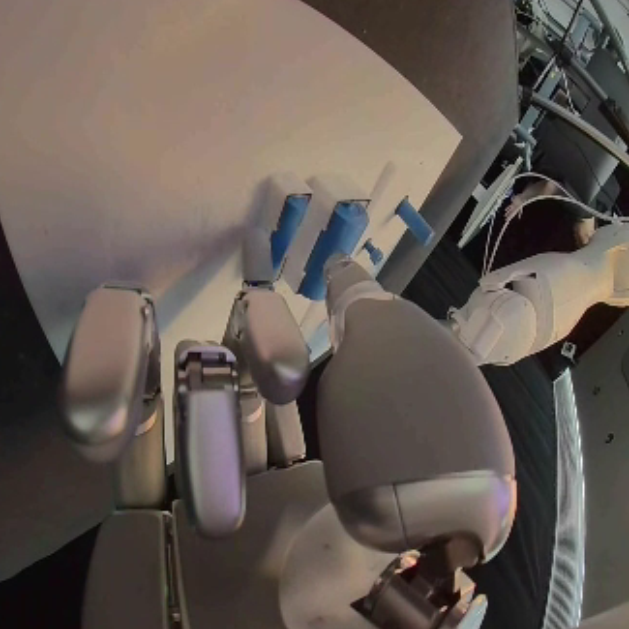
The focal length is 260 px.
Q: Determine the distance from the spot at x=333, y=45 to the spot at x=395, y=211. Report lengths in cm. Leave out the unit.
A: 18.1
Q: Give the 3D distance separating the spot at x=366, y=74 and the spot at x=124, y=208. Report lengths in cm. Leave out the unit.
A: 12.9
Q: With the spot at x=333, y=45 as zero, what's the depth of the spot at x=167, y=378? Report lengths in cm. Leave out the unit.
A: 7.0
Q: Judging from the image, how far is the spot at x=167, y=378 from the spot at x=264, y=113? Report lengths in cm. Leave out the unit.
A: 14.9
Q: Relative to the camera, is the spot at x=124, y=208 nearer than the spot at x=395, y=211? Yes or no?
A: yes
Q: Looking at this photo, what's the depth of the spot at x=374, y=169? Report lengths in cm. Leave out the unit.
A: 18.5
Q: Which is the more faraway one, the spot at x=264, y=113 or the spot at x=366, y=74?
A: spot at x=366, y=74
